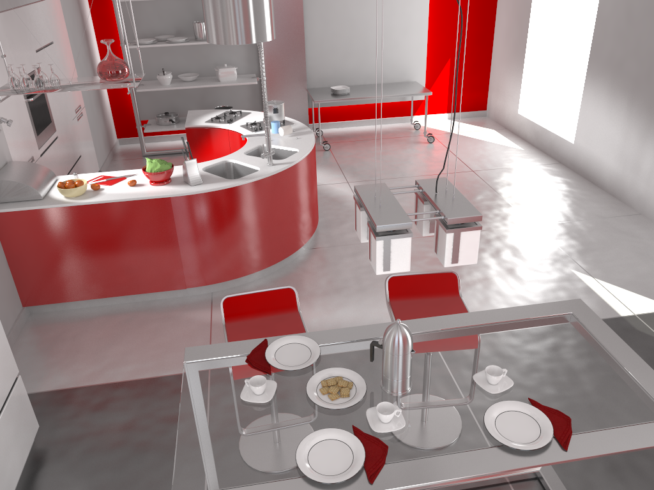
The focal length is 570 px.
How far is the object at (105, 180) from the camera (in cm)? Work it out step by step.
Edges: (87, 182), (127, 176)
Physical span ≈ 30.7 cm
Span in pixels = √((127 − 87)² + (182 − 176)²) = 40 px
Depth = focal length × physical span / span in pixels = 570 × 30.7 / 40 = 437.5 cm
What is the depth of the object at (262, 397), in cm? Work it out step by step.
Edges: (241, 391), (275, 391)
Physical span ≈ 12.3 cm
Span in pixels = 275 − 241 = 34 px
Depth = focal length × physical span / span in pixels = 570 × 12.3 / 34 = 206.2 cm
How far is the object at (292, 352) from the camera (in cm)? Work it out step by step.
Edges: (265, 352), (320, 352)
Physical span ≈ 21.4 cm
Span in pixels = 320 − 265 = 55 px
Depth = focal length × physical span / span in pixels = 570 × 21.4 / 55 = 221.8 cm
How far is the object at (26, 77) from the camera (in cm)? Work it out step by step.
Edges: (24, 64), (26, 89)
Physical span ≈ 16.5 cm
Span in pixels = √((26 − 24)² + (89 − 64)²) = 25 px
Depth = focal length × physical span / span in pixels = 570 × 16.5 / 25 = 376.2 cm
